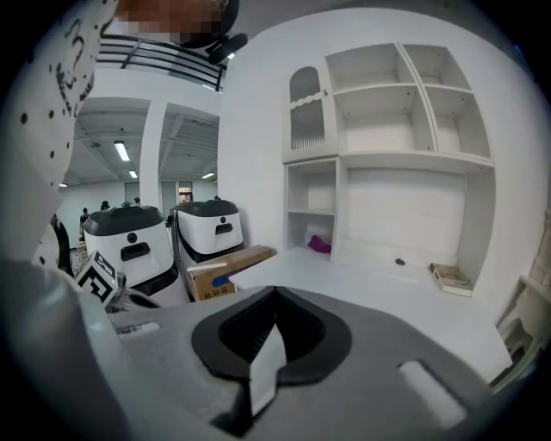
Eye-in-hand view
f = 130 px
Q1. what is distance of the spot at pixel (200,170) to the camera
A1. 453.4 centimetres

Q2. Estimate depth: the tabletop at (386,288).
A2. 36.2 centimetres

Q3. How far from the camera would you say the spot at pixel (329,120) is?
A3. 46.6 centimetres

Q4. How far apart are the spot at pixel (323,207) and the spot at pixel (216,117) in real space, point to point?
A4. 204.4 centimetres

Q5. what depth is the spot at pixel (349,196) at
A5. 69.4 centimetres

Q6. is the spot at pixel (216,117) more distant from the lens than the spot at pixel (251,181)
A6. yep

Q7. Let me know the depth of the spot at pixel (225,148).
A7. 148.3 centimetres

